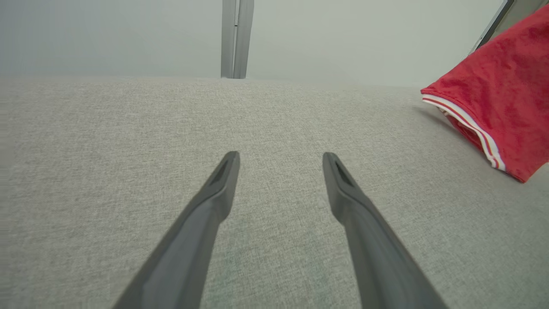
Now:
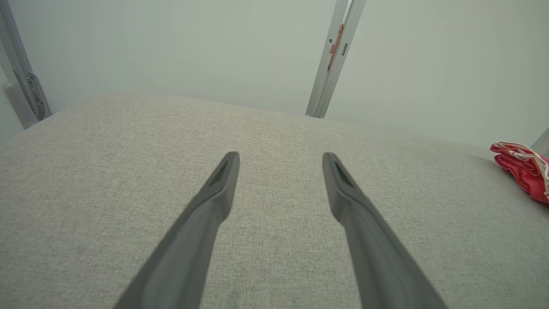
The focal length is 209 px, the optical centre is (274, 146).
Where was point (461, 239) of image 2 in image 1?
[423, 230]
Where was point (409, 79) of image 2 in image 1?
[334, 19]
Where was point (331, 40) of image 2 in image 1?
out of view
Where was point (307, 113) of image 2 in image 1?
[224, 75]
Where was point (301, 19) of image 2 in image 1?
out of view
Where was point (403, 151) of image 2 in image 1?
[334, 107]
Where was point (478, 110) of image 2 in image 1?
[404, 49]
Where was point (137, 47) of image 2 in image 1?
out of view
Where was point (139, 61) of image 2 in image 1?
out of view
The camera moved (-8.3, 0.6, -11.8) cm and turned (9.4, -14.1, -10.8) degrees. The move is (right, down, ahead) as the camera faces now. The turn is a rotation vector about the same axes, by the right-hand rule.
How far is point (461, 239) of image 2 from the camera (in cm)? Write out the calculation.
Same point in image 1: (423, 230)
Lens distortion: too large to triangulate
Estimated depth ~ 23.6 cm
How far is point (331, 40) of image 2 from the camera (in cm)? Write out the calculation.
Same point in image 1: out of view, so can't triangulate
Estimated depth ~ 64.3 cm
